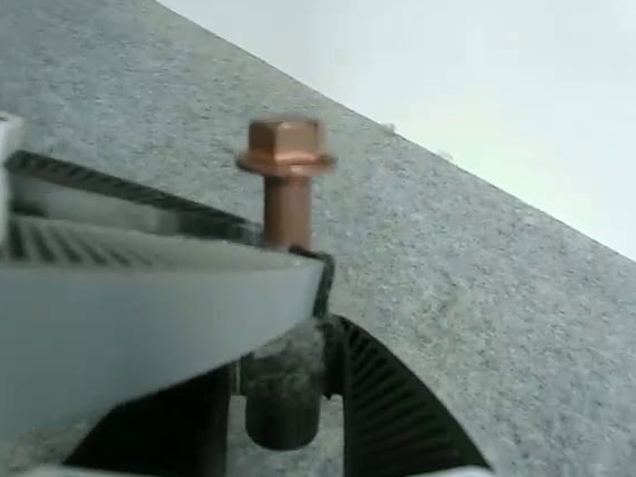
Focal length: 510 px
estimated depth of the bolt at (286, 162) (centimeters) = 10.2
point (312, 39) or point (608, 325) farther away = point (312, 39)
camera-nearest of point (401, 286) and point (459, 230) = point (401, 286)
